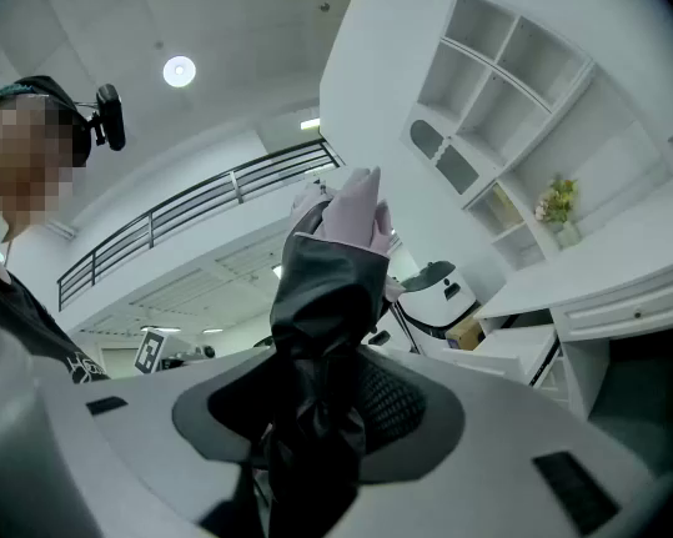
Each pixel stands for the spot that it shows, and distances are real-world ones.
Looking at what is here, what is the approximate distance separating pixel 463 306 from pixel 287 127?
460.4 centimetres

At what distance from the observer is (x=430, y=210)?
1649 millimetres

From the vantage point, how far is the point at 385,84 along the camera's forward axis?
4.021 ft

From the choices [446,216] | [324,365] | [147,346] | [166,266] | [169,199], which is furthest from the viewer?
[169,199]

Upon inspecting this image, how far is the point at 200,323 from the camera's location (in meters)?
4.574

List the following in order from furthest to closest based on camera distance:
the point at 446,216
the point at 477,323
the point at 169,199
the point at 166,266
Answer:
the point at 169,199, the point at 166,266, the point at 446,216, the point at 477,323

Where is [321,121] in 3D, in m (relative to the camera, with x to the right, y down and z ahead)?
(-0.194, -2.441, 2.580)

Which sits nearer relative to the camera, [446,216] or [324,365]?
[324,365]

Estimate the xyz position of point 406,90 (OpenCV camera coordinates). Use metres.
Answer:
(0.617, -1.417, 1.114)

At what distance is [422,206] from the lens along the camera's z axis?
1.713m

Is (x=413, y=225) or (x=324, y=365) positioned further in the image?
(x=413, y=225)

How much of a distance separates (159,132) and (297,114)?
2942 mm

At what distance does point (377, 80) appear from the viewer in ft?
4.130

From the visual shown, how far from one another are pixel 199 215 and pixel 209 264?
2.574ft

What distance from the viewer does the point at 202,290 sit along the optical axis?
3.219 meters

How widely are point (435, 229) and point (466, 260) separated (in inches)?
16.15

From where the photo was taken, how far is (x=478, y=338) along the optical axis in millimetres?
948

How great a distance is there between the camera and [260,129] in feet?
10.473

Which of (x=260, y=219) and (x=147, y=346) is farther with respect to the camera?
(x=260, y=219)

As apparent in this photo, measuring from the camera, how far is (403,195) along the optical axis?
1.878m

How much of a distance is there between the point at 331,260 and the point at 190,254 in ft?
8.641

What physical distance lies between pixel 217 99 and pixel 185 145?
1.153 m

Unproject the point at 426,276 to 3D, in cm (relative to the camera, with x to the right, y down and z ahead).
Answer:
(67.6, 6.3, 137.2)
